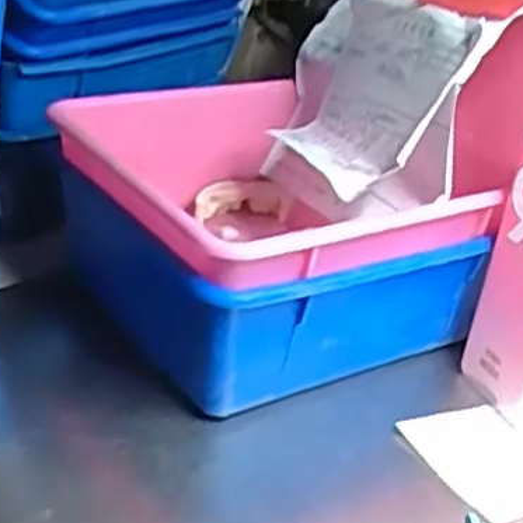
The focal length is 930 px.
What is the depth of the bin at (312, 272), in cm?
42.1
